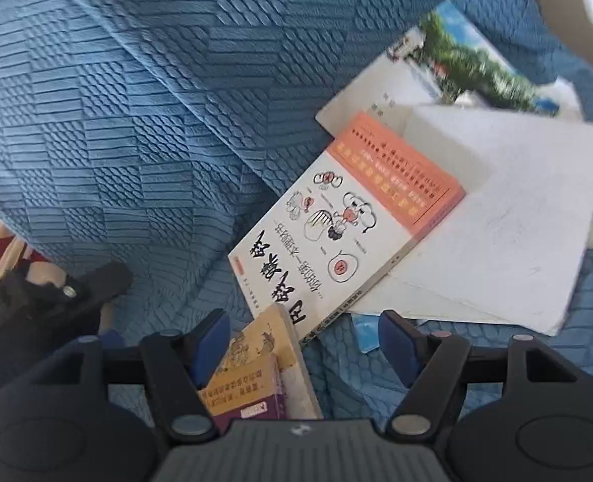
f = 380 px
**is the camera less than 20 inches away from the white-and-orange book @ x=347, y=219
Return JSON.**
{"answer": true}

**is the camera less than 7 inches away from the spot at pixel x=289, y=369
Return JSON.**
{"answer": false}

**is the camera less than 5 inches away from the spot at pixel x=480, y=83
Return JSON.**
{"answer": false}

**is the camera less than 16 inches away from the spot at pixel x=257, y=304
Return JSON.**
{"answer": true}

**is the camera less than 30 inches away from the spot at pixel x=323, y=284
Return JSON.**
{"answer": true}

**is the camera less than 20 inches away from the spot at pixel x=503, y=248
Return JSON.**
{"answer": true}

